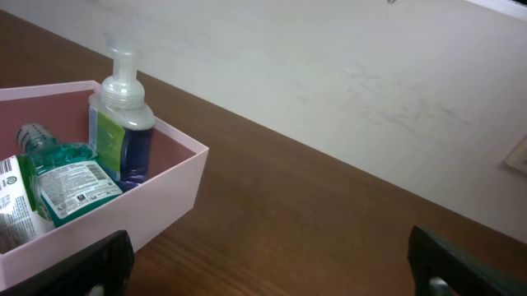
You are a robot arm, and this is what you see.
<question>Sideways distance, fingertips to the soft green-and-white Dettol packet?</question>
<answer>left: 18.0 cm</answer>
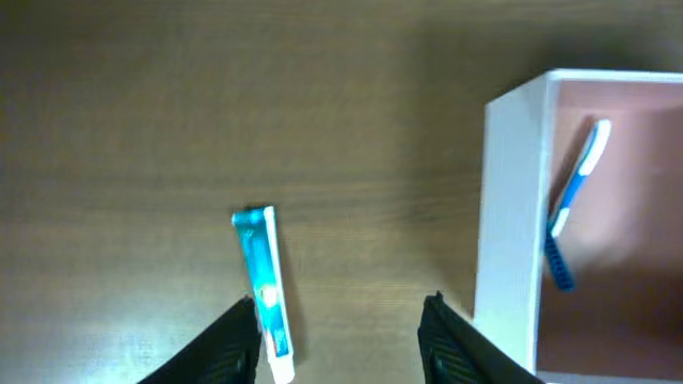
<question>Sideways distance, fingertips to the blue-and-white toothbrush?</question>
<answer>right: 21.1 cm</answer>
